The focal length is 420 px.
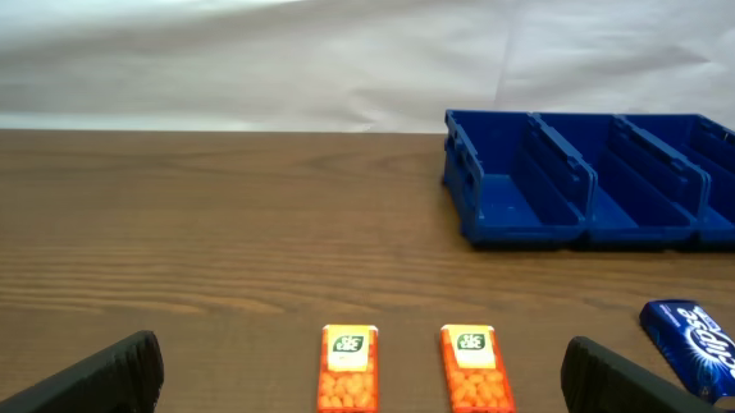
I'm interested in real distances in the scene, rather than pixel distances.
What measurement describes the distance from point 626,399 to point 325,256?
1.035 ft

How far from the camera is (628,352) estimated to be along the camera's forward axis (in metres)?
0.301

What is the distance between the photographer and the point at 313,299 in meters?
0.330

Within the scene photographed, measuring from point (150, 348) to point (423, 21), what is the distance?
0.525 metres

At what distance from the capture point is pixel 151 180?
474 millimetres

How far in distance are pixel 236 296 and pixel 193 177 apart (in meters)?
0.213

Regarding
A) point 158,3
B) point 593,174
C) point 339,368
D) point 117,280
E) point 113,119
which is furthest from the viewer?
point 113,119

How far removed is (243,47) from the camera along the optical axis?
53.7cm

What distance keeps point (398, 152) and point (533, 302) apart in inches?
11.10

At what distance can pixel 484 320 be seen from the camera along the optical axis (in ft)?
1.052

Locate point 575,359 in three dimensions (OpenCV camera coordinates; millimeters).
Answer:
(44, 32, 88)

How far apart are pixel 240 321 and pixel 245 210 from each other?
15.2cm

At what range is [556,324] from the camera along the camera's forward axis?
1.051 ft

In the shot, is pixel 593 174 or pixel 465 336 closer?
pixel 465 336

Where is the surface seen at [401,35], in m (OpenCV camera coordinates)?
(0.043, -0.221, 0.537)

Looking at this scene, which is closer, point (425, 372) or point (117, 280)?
point (425, 372)

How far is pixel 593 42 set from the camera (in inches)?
21.89

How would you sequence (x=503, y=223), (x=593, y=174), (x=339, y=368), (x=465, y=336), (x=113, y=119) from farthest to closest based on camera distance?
(x=113, y=119)
(x=503, y=223)
(x=593, y=174)
(x=465, y=336)
(x=339, y=368)

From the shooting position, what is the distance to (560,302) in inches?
13.35

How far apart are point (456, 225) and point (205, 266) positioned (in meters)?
0.243

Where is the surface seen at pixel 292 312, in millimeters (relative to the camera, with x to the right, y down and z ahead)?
(-58, 82, 317)

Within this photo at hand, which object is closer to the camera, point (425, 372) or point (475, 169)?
point (425, 372)

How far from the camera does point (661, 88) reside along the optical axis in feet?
1.955
